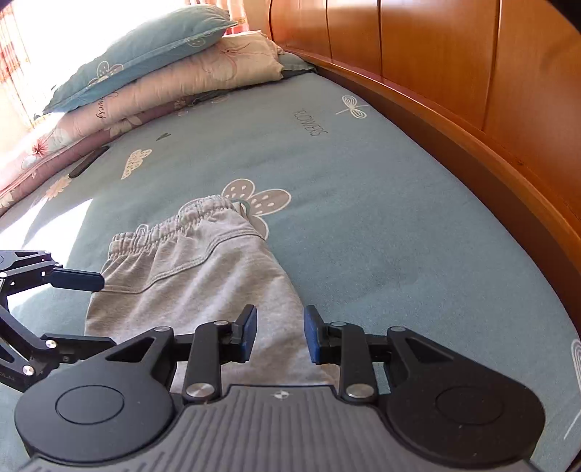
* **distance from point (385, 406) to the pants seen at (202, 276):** 20.2 centimetres
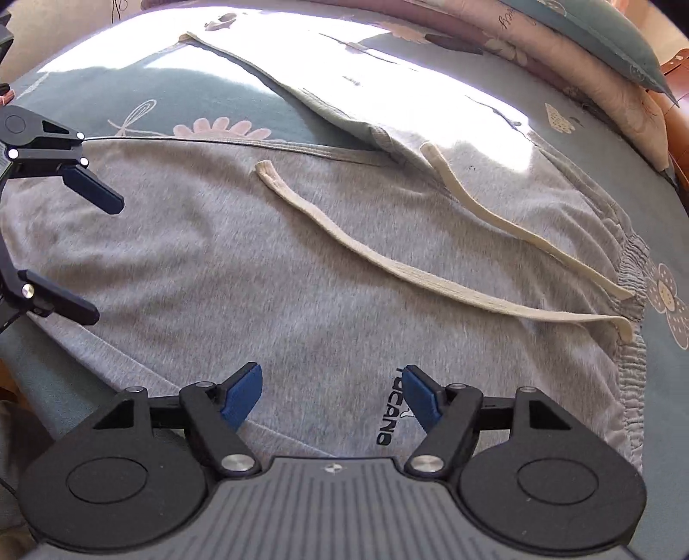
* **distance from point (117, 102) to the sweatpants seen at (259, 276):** 36.7 centimetres
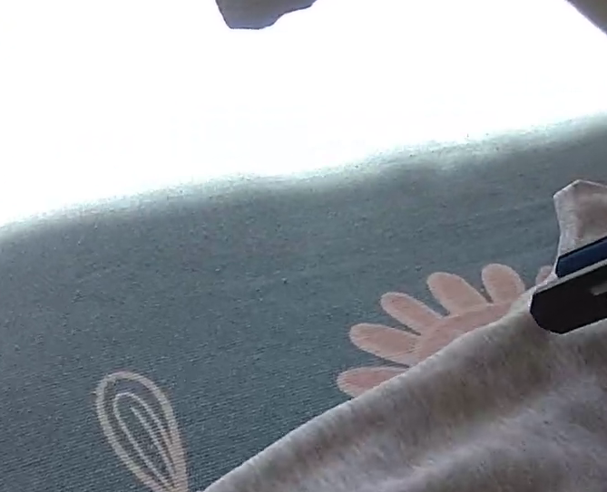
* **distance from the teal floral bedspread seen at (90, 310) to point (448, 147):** 21.2 centimetres
